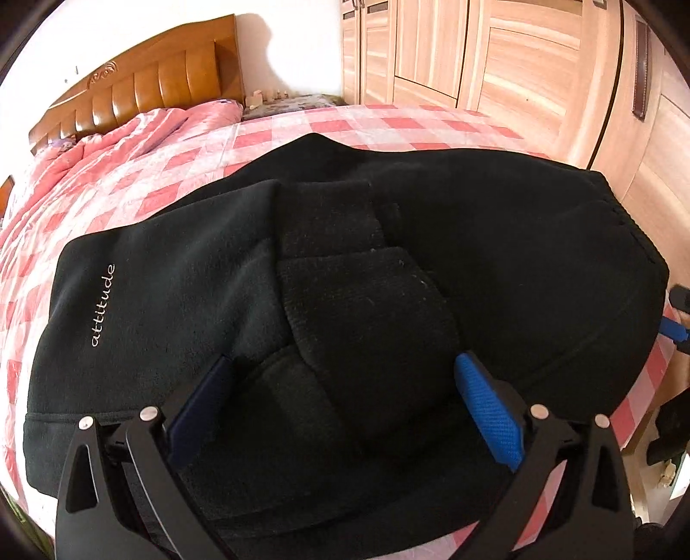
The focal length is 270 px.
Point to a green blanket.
No green blanket visible
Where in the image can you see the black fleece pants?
[496, 241]
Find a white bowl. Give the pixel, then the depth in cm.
White bowl not found
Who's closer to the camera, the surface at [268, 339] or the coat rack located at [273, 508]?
Not found
